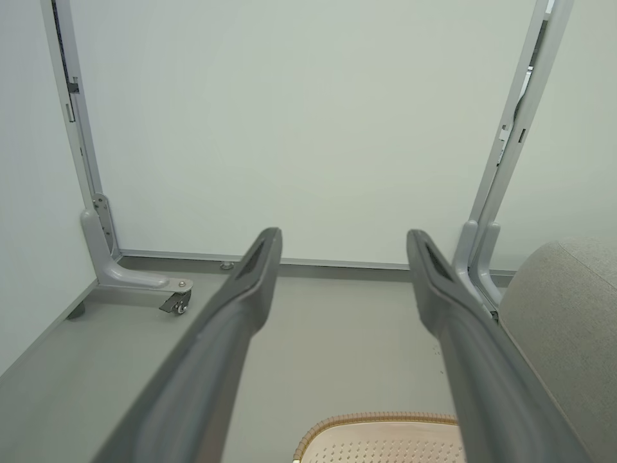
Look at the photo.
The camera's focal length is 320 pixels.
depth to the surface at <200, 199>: 80 centimetres
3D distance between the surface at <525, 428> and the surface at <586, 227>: 111 centimetres
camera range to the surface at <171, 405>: 6 centimetres
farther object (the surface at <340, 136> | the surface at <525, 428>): The surface at <340, 136>
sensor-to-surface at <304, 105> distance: 69 centimetres
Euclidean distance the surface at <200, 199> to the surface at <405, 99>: 55 centimetres
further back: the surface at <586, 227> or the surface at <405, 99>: The surface at <586, 227>
